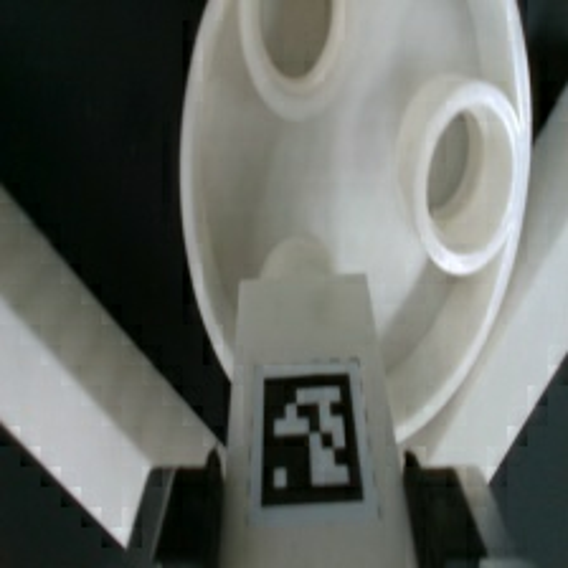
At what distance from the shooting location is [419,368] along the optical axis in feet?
0.470

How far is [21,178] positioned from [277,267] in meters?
0.089

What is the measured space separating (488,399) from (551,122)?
62mm

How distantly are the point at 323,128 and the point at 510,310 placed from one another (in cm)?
6.9

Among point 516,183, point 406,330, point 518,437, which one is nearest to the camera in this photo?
point 516,183

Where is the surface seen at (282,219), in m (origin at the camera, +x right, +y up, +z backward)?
(-0.002, 0.012, -0.142)

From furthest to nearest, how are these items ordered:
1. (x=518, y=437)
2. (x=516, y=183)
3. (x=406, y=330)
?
(x=518, y=437) > (x=406, y=330) > (x=516, y=183)

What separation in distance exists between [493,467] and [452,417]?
1.9cm

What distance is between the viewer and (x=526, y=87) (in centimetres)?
12.5

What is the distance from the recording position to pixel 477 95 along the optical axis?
0.119 m

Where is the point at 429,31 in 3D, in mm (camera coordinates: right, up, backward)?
(47, 46, -134)

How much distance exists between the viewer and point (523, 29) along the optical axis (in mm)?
141

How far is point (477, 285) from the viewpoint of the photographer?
137mm

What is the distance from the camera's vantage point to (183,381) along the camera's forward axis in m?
0.155

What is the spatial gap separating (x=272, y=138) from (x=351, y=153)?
27 mm

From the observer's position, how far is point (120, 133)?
0.137 m

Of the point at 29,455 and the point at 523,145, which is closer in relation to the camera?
the point at 523,145

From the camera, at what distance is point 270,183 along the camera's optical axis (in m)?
0.140

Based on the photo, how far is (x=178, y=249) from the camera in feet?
0.478

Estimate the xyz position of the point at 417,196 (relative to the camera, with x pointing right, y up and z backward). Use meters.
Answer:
(0.040, 0.014, -0.124)

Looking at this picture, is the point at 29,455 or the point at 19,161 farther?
the point at 29,455

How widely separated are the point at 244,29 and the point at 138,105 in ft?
0.139

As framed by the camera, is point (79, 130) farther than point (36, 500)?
No
